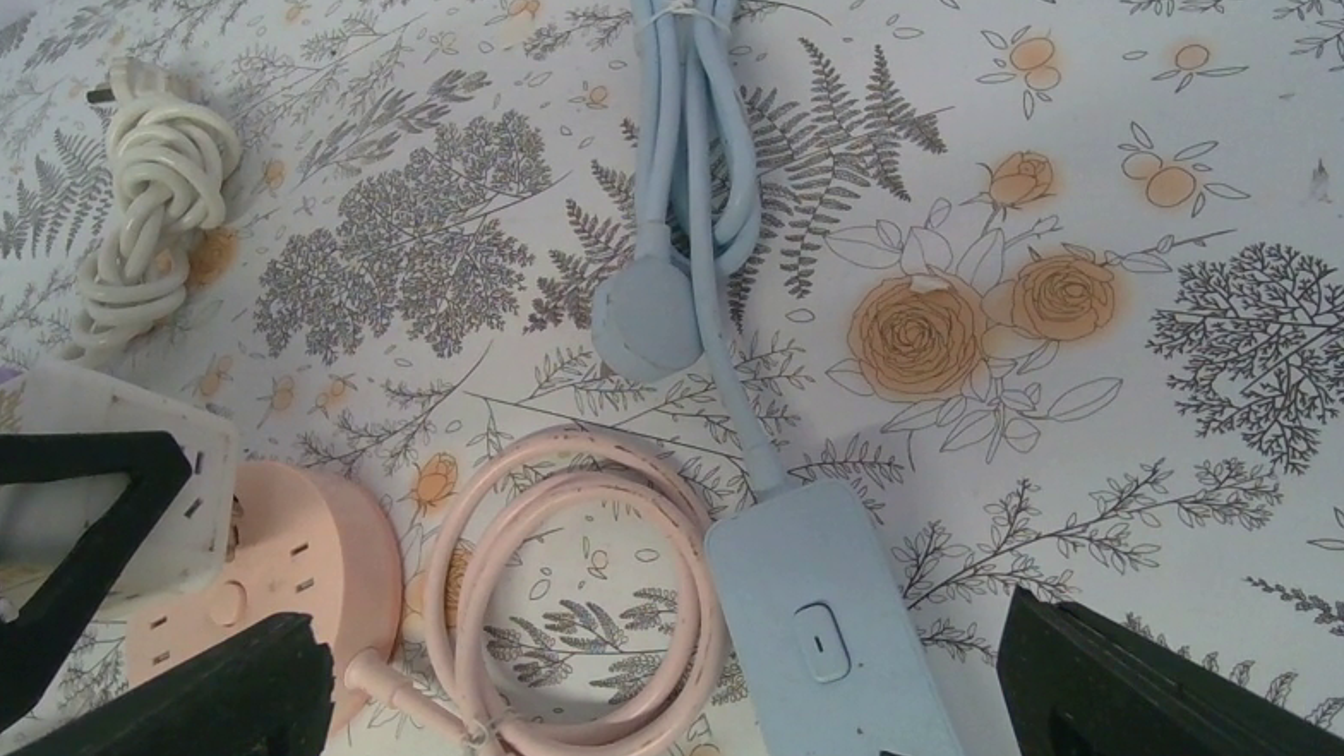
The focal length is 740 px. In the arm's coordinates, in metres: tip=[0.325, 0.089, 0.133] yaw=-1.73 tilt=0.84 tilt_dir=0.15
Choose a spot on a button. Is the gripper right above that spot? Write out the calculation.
Button: at (815, 624)
Going straight down, the gripper lands at: (813, 653)
Gap right in the picture ≈ 0.001 m
Gap up in the picture ≈ 0.007 m
Picture right, in the arm's axes = (cos(yaw), sin(yaw)) = (cos(-1.73), sin(-1.73)) = (-0.159, -0.987)
Picture up, in the arm's axes = (-sin(yaw), cos(yaw)) = (0.987, -0.159)
Move = gap right * picture right + gap up * picture up = 0.001 * (-0.159, -0.987) + 0.007 * (0.987, -0.159) = (0.007, -0.002) m
New position = tip + move = (0.325, 0.089) + (0.007, -0.002) = (0.332, 0.087) m
Distance to move = sqrt(0.007^2 + (-0.002)^2) = 0.007 m
Lined up (within 0.02 m)? 0.007 < 0.02, so yes
